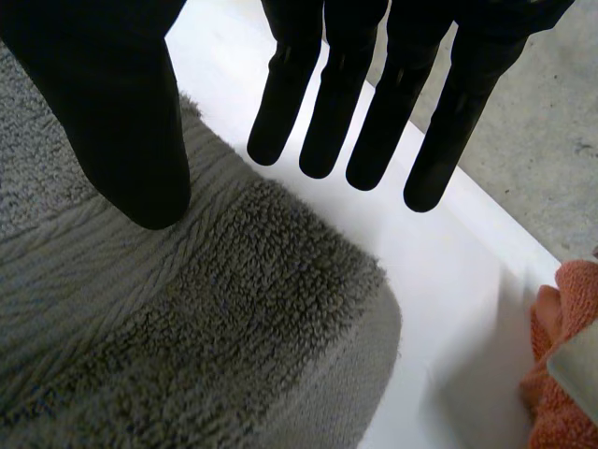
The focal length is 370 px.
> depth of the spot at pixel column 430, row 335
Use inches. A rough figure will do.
Around 7 in.
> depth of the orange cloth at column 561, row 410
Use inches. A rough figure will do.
Around 6 in.
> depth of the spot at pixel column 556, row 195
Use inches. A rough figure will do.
Around 18 in.
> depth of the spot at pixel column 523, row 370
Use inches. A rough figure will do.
Around 8 in.
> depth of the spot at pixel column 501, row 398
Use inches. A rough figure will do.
Around 7 in.
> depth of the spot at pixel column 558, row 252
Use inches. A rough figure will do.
Around 18 in.
